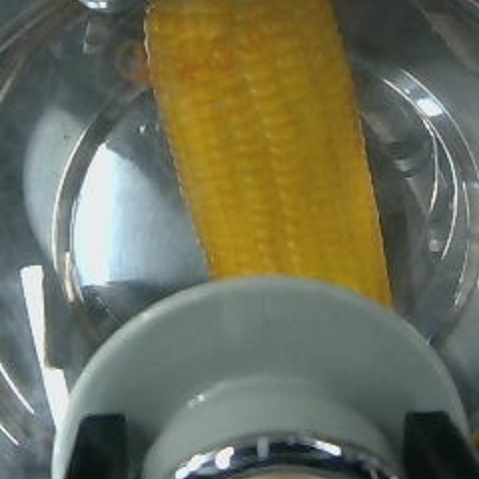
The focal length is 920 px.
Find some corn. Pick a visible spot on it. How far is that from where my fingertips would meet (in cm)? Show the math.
Where the fingertips would meet: at (266, 462), depth ≈ 16.0 cm
Corn: at (252, 72), depth ≈ 22.4 cm
Forward = object depth − fingertip depth = 22.4 − 16.0 = 6.4 cm
Right of the fingertips ≈ 0.1 cm
Down from the fingertips ≈ -7.0 cm
Straight-line distance = √(forward² + right² + down²) = √(6.4² + 0.1² + (-7.0)²) = 9.5 cm
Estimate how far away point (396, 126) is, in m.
0.28
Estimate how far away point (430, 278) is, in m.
0.28
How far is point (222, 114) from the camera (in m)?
0.23
